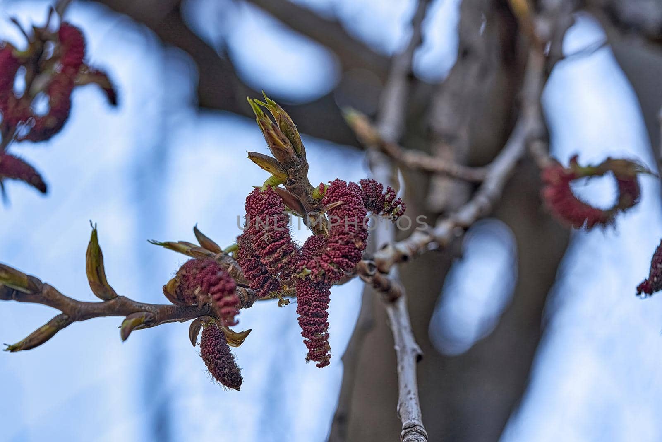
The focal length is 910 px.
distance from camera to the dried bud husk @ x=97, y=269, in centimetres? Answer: 25.0 cm.
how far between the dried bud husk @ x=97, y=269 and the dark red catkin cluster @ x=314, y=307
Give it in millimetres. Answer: 60 mm.
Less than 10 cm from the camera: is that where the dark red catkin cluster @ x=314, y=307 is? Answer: No.
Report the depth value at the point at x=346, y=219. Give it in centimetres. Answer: 25.3 cm.
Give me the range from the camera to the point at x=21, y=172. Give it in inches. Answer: 11.6 in.
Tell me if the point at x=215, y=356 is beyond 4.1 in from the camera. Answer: Yes.
